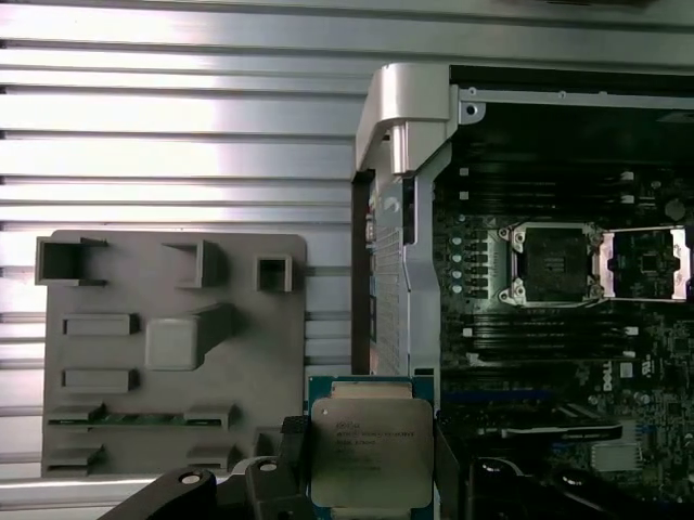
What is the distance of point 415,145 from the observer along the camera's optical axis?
22.4 cm

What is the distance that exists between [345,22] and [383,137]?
206 mm

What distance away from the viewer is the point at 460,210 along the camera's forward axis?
375mm

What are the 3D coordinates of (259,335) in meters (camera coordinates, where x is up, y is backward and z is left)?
(-0.062, -0.375, 0.074)

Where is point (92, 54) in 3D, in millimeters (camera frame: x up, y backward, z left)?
(186, -377, 224)

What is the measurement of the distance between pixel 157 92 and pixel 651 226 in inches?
18.19

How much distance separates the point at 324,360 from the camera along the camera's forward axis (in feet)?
1.261

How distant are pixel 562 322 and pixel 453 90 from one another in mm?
249

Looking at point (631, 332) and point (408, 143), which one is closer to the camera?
point (408, 143)

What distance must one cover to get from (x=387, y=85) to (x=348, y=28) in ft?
0.692

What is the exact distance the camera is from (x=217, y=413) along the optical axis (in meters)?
0.350

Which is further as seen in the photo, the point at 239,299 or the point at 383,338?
the point at 239,299

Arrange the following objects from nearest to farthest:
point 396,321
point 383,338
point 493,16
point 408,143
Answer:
point 408,143
point 396,321
point 383,338
point 493,16

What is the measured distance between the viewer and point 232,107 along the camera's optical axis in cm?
38.5

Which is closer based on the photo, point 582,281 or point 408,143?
point 408,143

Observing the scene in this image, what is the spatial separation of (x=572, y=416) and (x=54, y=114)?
1.625ft

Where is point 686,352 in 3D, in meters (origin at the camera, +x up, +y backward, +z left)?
(-0.081, -0.389, -0.313)

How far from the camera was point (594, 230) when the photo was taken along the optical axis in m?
0.381

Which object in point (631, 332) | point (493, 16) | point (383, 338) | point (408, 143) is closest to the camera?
point (408, 143)

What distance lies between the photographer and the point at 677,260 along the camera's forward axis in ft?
1.126

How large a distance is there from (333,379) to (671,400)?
0.383m

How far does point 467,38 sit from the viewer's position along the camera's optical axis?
1.317 ft

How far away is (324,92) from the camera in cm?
39.1
